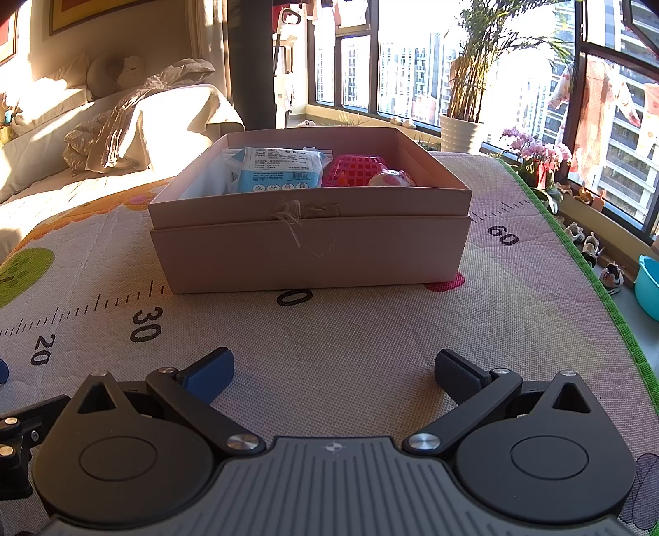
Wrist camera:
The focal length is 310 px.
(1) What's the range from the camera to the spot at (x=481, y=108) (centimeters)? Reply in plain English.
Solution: The spot at (x=481, y=108) has a depth from the camera of 154.4 centimetres.
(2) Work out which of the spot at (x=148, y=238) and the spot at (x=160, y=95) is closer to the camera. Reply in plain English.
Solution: Of the spot at (x=148, y=238) and the spot at (x=160, y=95), the camera is closer to the spot at (x=148, y=238).
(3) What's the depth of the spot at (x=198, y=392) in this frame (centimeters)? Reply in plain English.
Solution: Measured from the camera, the spot at (x=198, y=392) is 9.6 centimetres away.
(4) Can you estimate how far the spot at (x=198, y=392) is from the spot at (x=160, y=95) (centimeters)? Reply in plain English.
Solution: Going straight from the spot at (x=160, y=95) to the spot at (x=198, y=392) covers 91.4 centimetres.
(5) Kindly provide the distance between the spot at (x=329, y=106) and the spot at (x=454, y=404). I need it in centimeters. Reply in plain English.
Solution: distance from the spot at (x=329, y=106) to the spot at (x=454, y=404) is roughly 382.1 centimetres
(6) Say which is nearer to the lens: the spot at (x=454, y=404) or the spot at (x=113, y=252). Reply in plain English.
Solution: Between the spot at (x=454, y=404) and the spot at (x=113, y=252), the one more in the foreground is the spot at (x=454, y=404).
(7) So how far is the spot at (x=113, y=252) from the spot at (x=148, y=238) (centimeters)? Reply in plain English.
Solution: distance from the spot at (x=113, y=252) to the spot at (x=148, y=238) is roughly 4.0 centimetres
